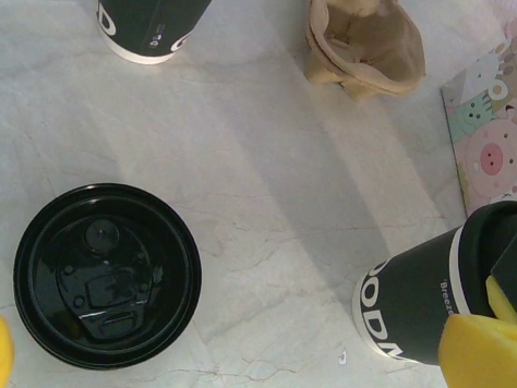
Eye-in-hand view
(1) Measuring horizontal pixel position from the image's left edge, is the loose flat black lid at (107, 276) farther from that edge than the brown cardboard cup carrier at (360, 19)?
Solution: no
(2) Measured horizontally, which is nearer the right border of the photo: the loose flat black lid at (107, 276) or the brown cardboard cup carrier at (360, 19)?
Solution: the brown cardboard cup carrier
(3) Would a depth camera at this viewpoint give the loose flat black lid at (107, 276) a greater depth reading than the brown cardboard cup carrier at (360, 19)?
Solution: no
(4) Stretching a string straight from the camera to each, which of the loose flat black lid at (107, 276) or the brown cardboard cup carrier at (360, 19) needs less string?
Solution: the loose flat black lid
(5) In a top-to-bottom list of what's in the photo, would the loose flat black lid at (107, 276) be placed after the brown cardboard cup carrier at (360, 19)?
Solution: yes
